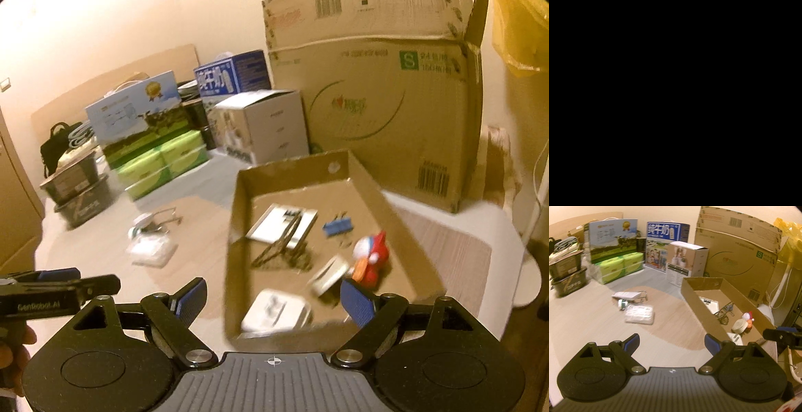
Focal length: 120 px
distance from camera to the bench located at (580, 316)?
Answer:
Around 0.306 meters
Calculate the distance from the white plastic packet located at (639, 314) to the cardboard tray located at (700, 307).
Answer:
Around 0.179 meters
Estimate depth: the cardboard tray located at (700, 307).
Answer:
Around 0.343 meters
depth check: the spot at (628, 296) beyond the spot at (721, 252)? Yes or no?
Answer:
No
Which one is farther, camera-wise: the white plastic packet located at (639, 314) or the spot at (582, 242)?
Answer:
The spot at (582, 242)
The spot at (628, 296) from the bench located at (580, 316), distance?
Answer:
Around 0.188 meters
